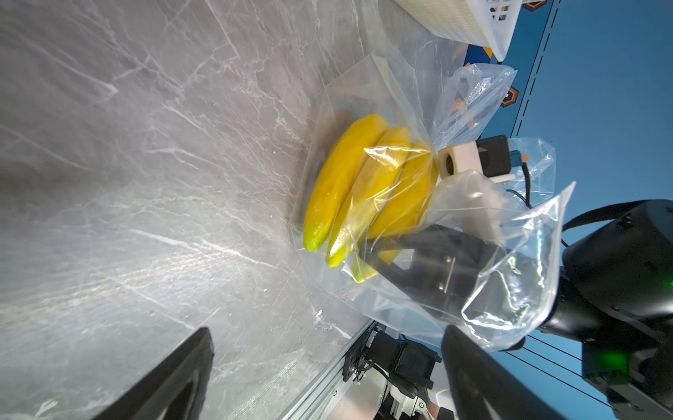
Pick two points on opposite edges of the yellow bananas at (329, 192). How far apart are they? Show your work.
True size ≈ 12.7 cm
Edges: (303, 240), (374, 114)
Apparent size = √((374 - 303)² + (240 - 114)²) = 145 px
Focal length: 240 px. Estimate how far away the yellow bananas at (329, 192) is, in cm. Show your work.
Distance from the camera = focal length · true size / apparent size = 240 · 12.7 / 145 = 21.0 cm
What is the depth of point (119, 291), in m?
0.132
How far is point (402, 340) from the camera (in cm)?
51.3
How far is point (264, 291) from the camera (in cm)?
22.6
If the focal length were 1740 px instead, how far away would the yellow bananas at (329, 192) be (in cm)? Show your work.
Distance from the camera = focal length · true size / apparent size = 1740 · 12.7 / 145 = 152.4 cm
